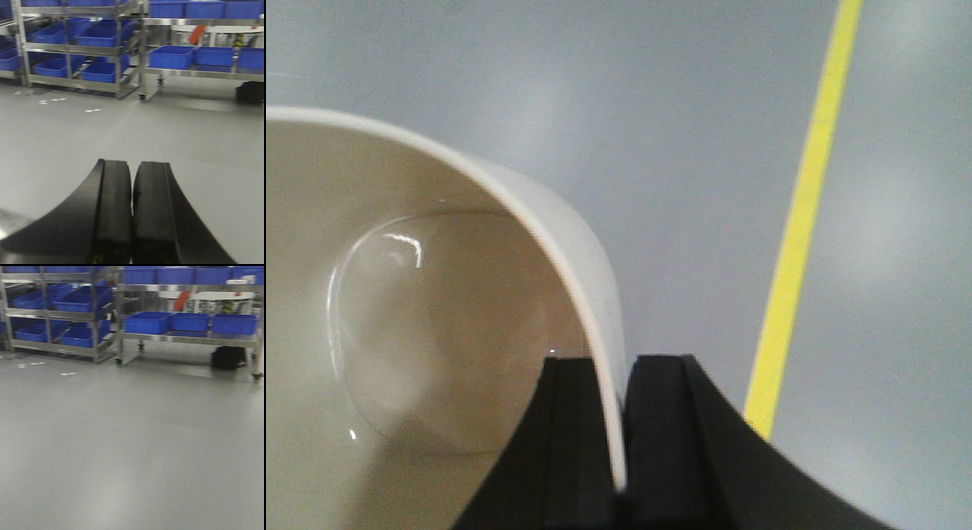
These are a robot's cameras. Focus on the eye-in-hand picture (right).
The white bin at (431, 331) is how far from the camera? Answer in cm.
Around 19.4 centimeters.
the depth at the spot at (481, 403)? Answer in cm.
It's 19.1 centimeters away.
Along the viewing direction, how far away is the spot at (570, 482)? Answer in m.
Looks like 0.078 meters.
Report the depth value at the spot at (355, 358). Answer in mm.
It's roughly 187 millimeters from the lens.
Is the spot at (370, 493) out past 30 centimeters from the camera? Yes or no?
no
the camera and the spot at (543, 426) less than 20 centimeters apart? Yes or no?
yes
